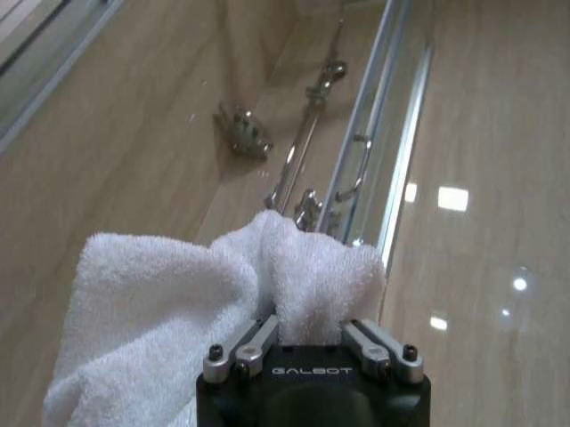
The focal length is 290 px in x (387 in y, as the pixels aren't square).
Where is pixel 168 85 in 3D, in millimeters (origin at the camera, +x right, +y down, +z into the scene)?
(-433, -363, 1038)

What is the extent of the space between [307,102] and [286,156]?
22.3cm

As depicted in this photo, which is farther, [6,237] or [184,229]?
[184,229]

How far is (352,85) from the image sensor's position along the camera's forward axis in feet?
4.126

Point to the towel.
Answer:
[196, 311]

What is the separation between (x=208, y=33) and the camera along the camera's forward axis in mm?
1145

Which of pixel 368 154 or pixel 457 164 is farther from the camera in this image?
pixel 457 164

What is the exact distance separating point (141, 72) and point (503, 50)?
4.201 feet

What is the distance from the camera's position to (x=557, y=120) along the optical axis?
2.935ft

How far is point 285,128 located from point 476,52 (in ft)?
2.535

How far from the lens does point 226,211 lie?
1294 millimetres

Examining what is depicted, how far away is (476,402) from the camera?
2.348ft

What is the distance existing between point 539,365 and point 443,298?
23.4 cm

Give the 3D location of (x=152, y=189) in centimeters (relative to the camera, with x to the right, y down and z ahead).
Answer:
(-49.8, -8.4, 105.6)

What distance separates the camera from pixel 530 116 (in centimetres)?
92.6

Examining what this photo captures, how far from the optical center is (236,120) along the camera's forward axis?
1248 millimetres

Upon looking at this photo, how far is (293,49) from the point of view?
1.496 meters

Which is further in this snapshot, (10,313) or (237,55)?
(237,55)
